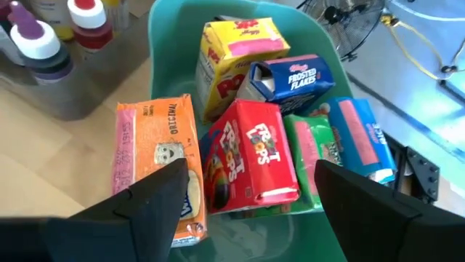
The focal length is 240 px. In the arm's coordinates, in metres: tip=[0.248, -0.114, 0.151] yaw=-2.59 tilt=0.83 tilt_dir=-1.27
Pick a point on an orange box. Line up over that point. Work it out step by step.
Orange box: pixel (155, 161)
Going straight down, the gripper lands at: (218, 196)
Offset right in the image ≈ -0.046 m
Offset up in the image ≈ 0.012 m
Image right, in the arm's axes = (cos(yaw), sin(yaw)) = (cos(-2.59), sin(-2.59)) = (-0.852, -0.524)
Image up, in the arm's axes = (-sin(yaw), cos(yaw)) = (0.524, -0.852)
Move = offset right × image right + offset up × image up = -0.046 × (-0.852, -0.524) + 0.012 × (0.524, -0.852) = (0.045, 0.014) m
New position = tip + move = (0.248, -0.114) + (0.045, 0.014) = (0.293, -0.100) m
Distance to move = √(0.045² + 0.014²) = 0.047 m
Lined up already (within 0.02 m)? 0.047 ≥ 0.02, so no
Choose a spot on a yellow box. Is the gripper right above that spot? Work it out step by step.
Yellow box: pixel (236, 50)
Going straight down, the gripper lands at: (218, 196)
Offset right in the image ≈ 0.006 m
Offset up in the image ≈ 0.114 m
Image right, in the arm's axes = (cos(yaw), sin(yaw)) = (cos(-2.59), sin(-2.59)) = (-0.852, -0.524)
Image up, in the arm's axes = (-sin(yaw), cos(yaw)) = (0.524, -0.852)
Move = offset right × image right + offset up × image up = 0.006 × (-0.852, -0.524) + 0.114 × (0.524, -0.852) = (0.055, -0.100) m
New position = tip + move = (0.248, -0.114) + (0.055, -0.100) = (0.303, -0.214) m
Distance to move = √(0.055² + (-0.100)²) = 0.114 m
Lined up (within 0.02 m)? 0.114 ≥ 0.02, so no
